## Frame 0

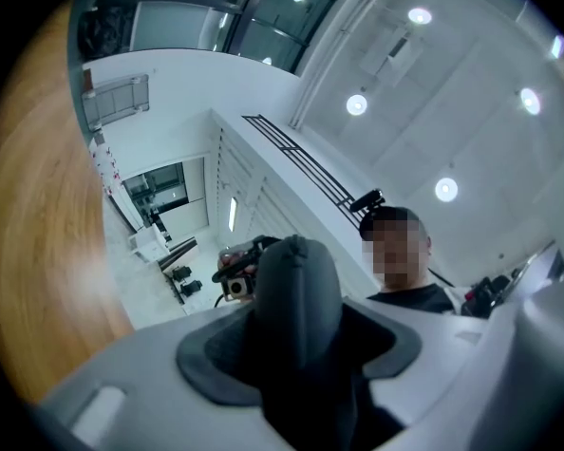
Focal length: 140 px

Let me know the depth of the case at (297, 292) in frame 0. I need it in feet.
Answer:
0.3 feet
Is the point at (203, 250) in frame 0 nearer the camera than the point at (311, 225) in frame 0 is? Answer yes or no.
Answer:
no
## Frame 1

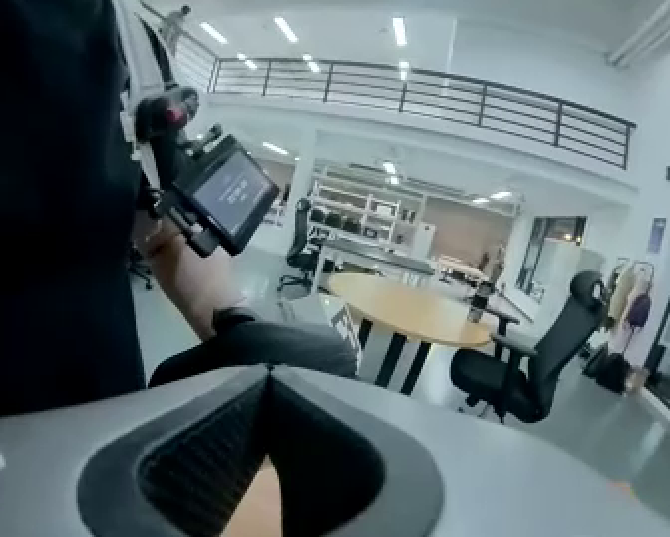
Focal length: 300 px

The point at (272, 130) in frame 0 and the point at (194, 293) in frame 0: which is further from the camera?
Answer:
the point at (194, 293) in frame 0
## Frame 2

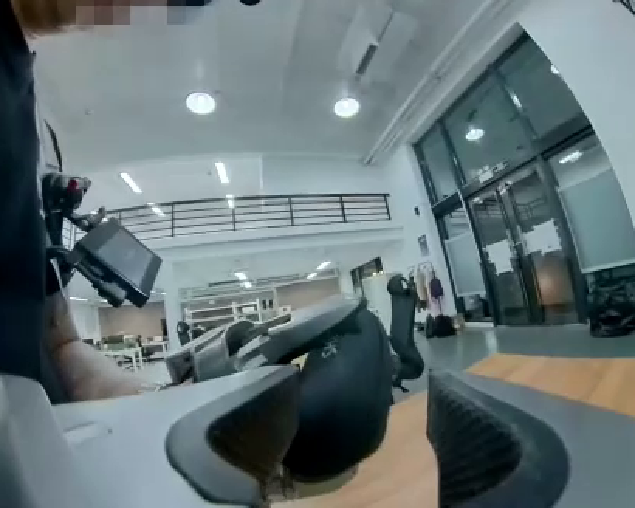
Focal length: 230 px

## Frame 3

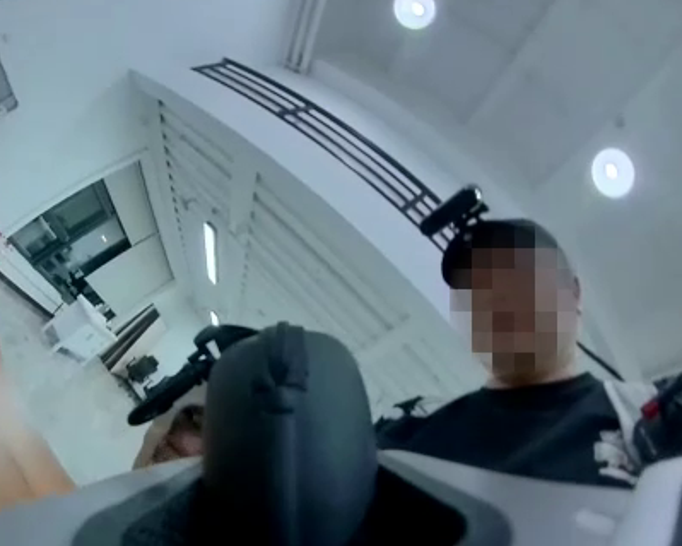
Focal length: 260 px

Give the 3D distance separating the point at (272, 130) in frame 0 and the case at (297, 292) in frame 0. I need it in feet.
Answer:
11.0 feet
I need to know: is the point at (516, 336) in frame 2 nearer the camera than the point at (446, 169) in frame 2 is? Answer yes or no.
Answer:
yes
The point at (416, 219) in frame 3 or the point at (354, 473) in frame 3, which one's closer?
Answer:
the point at (354, 473) in frame 3
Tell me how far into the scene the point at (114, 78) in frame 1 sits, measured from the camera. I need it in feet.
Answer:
0.5 feet
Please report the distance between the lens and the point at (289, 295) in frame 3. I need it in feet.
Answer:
9.2 feet
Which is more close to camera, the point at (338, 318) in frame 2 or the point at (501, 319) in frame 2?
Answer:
the point at (338, 318) in frame 2
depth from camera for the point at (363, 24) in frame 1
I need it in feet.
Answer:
12.3 feet
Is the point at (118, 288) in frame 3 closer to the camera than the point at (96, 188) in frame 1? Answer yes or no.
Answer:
no
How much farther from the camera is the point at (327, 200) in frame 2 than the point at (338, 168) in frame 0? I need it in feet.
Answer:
5.9 feet
